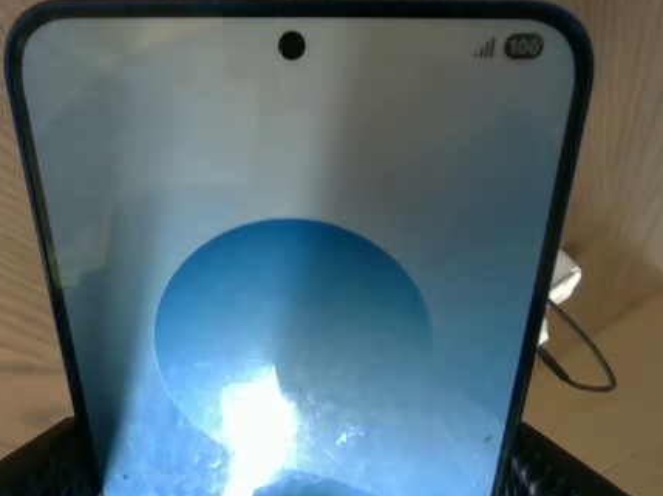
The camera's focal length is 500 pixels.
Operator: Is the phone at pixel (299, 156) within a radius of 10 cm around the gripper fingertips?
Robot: Yes
